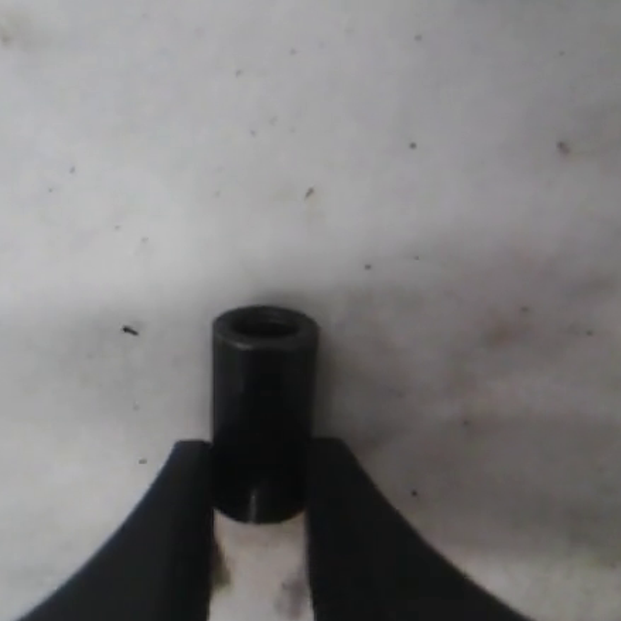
1. The sleeve near [263, 364] length?
A: 17 millimeters B: 36 millimeters C: 8 millimeters D: 76 millimeters
B
2. width of the sleeve near [263, 364]?
A: 65 millimeters B: 17 millimeters C: 33 millimeters
B
